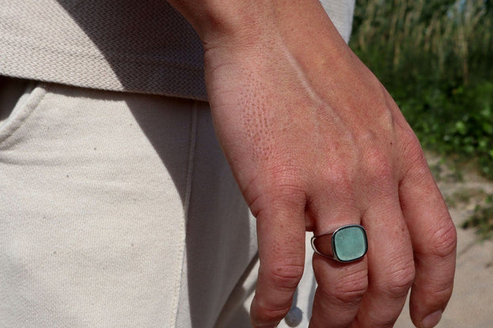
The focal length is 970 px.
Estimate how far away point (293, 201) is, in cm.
36.1
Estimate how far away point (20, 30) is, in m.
0.380
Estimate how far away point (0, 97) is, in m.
0.397
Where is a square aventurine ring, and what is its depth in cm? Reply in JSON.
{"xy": [342, 243], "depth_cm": 36.4}
